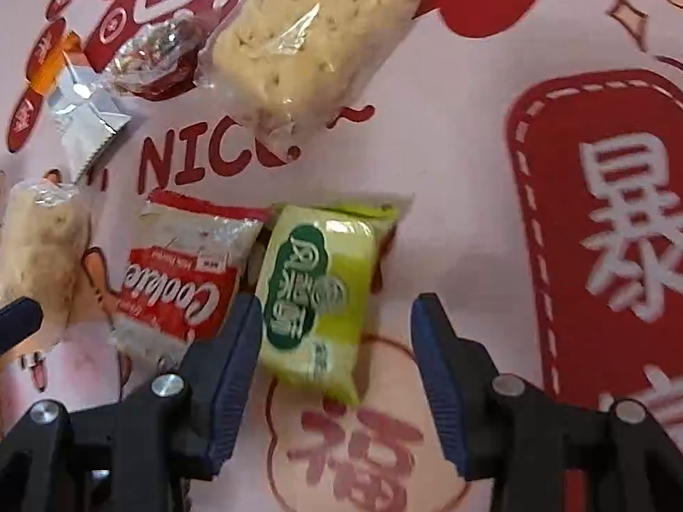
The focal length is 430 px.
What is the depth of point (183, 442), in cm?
6.6
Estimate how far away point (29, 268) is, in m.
0.176
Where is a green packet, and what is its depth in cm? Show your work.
Position in the image: (317, 271)
Endpoints: (302, 385), (325, 210)
Size in the image = sqrt((325 - 302)^2 + (385 - 210)^2) = 177 px
True size: about 6.2 cm
Distance = focal length * true size / size in the image = 430 * 6.2 / 177 = 15.1 cm
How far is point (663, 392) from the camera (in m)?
0.107
